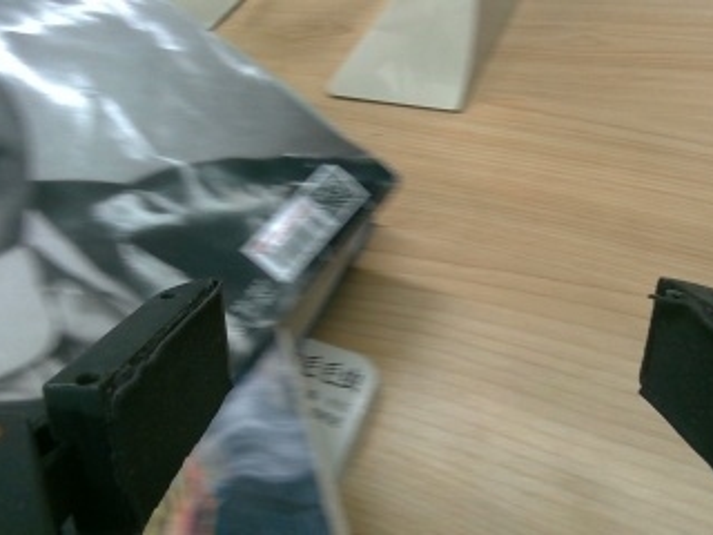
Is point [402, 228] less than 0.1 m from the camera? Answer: No.
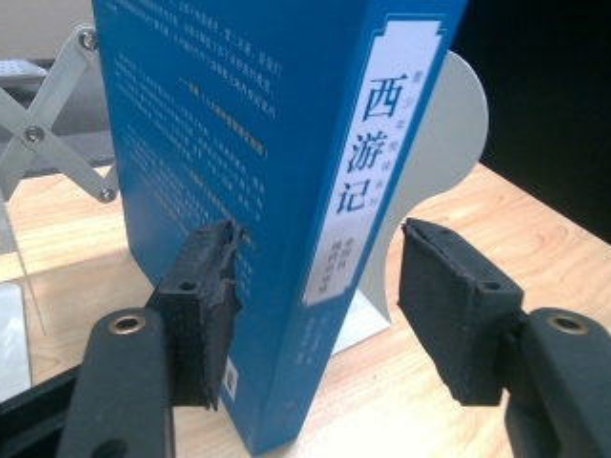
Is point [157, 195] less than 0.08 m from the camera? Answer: No.
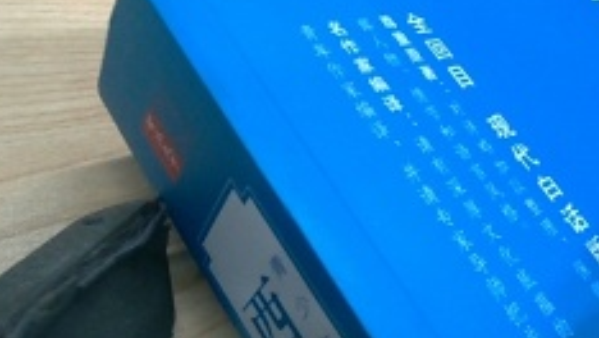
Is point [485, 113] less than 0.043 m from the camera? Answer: No.
